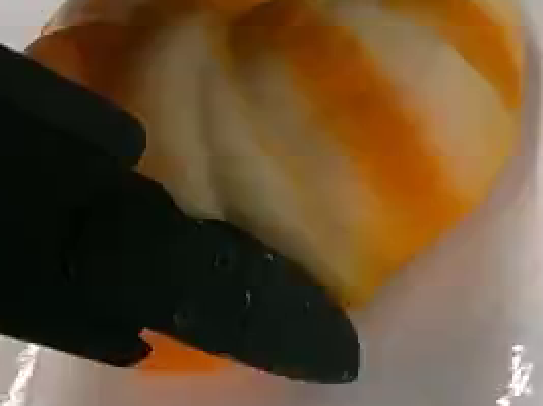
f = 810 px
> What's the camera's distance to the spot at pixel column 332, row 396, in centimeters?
14.5
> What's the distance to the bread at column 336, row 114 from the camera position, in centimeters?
13.4
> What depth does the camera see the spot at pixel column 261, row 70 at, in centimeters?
13.2
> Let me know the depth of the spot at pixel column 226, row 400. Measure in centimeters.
15.2
